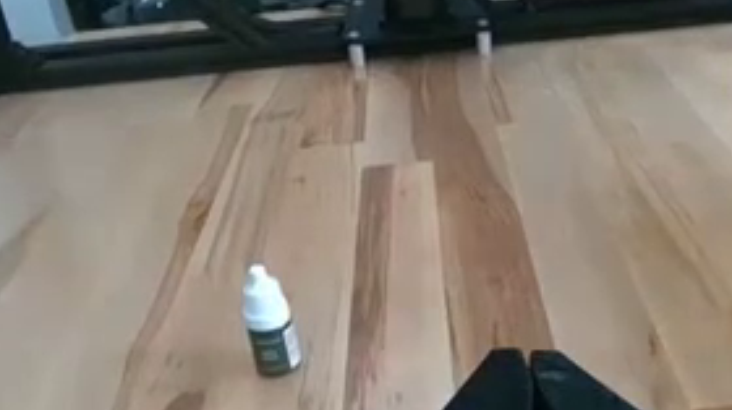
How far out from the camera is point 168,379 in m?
0.37

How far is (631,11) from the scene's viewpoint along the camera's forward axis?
2.370ft

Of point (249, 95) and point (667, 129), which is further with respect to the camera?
point (249, 95)

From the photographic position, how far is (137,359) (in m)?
0.39

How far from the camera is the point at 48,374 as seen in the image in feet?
1.26

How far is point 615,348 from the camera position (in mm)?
344

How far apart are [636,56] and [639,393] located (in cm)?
40.8

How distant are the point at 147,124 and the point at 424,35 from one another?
235 mm

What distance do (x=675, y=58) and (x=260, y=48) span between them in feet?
1.14

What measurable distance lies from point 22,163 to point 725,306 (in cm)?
47.6

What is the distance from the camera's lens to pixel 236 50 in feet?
2.46

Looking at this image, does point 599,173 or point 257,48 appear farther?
point 257,48

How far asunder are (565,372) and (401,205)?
15.36 inches

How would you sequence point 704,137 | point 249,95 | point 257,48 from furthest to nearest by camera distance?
point 257,48 > point 249,95 > point 704,137

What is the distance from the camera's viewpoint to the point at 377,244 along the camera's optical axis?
0.45 meters

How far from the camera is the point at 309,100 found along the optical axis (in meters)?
0.66

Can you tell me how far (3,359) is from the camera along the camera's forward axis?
0.40 meters

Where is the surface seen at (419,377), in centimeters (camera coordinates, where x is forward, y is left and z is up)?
(34.7, -2.3, -7.1)

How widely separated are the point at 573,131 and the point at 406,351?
0.24 metres

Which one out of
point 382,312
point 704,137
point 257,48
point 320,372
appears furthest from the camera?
point 257,48

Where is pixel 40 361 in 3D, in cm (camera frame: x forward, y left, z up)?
(39.3, 14.5, -7.1)

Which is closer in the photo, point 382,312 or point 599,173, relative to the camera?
point 382,312

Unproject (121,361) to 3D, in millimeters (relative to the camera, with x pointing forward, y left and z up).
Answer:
(386, 107, -70)
